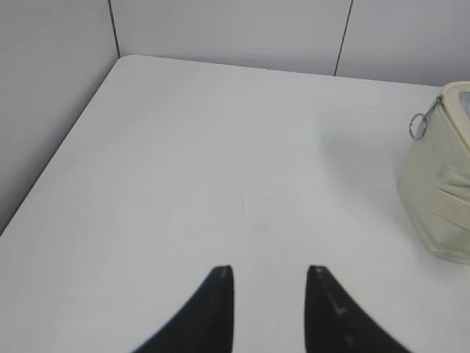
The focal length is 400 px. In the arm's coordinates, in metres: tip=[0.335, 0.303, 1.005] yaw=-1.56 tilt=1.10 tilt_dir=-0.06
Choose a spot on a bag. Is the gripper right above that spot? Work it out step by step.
Bag: pixel (457, 197)
Spot straight below the gripper: below the picture
Error right in the picture ≈ 0.204 m
Error up in the picture ≈ 0.194 m
Picture right, in the arm's axes = (cos(yaw), sin(yaw)) = (cos(-1.56), sin(-1.56)) = (0.011, -1.000)
Picture up, in the arm's axes = (-sin(yaw), cos(yaw)) = (1.000, 0.011)
Move = error right × picture right + error up × picture up = 0.204 × (0.011, -1.000) + 0.194 × (1.000, 0.011) = (0.196, -0.202) m
Goal = tip + move = (0.335, 0.303) + (0.196, -0.202) = (0.531, 0.101) m
Length of the move = √(0.196² + (-0.202)²) = 0.281 m
Lined up (within 0.02 m)? 0.281 ≥ 0.02, so no
